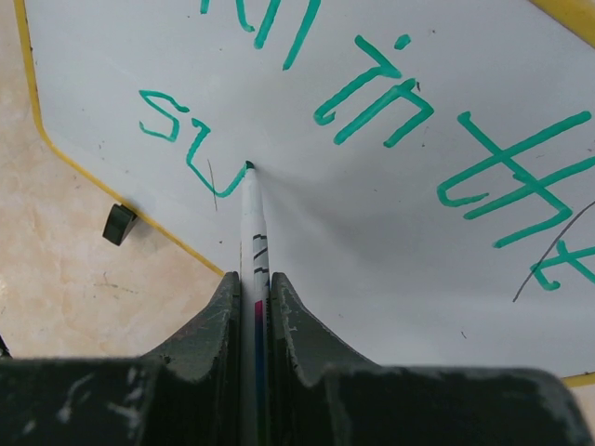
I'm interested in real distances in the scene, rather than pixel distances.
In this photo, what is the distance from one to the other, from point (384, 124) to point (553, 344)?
116 millimetres

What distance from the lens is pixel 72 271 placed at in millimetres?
277

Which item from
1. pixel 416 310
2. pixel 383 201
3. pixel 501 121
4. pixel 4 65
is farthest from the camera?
pixel 4 65

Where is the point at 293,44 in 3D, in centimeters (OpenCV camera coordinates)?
(-0.2, -5.8, 13.0)

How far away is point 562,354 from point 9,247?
0.335 meters

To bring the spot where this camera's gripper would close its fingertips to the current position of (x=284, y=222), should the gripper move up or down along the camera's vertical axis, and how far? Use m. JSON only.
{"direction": "up", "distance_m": 0.022}

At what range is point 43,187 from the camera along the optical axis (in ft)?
0.892

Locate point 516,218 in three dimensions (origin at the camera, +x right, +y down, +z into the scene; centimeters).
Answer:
(7.3, -0.1, 13.8)

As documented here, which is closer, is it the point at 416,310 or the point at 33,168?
the point at 416,310

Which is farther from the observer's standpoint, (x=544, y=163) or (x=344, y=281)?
(x=344, y=281)

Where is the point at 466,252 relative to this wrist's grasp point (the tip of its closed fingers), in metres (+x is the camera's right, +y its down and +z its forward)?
(0.078, -0.010, 0.009)

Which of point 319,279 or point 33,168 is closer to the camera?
point 319,279

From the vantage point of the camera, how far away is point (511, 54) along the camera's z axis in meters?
0.107

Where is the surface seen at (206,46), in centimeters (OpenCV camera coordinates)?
(-3.3, -6.4, 14.5)

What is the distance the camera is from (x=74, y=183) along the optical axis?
0.894 feet

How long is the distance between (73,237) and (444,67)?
0.860ft

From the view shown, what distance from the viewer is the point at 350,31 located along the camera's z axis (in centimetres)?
12.0

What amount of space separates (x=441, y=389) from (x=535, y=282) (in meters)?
0.140

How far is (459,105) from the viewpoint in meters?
0.121

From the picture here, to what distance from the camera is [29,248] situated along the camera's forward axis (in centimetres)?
27.5

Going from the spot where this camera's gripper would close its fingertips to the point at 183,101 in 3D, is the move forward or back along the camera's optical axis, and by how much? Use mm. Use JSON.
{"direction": "forward", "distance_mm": 20}

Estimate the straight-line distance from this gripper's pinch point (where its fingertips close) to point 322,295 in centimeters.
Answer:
7.8

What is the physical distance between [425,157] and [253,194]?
6.4 cm

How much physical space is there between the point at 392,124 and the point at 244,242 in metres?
0.064

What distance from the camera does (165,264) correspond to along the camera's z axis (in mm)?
280

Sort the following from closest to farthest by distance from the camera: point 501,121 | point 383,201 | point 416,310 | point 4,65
point 501,121
point 383,201
point 416,310
point 4,65

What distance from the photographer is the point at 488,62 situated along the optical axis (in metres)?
0.111
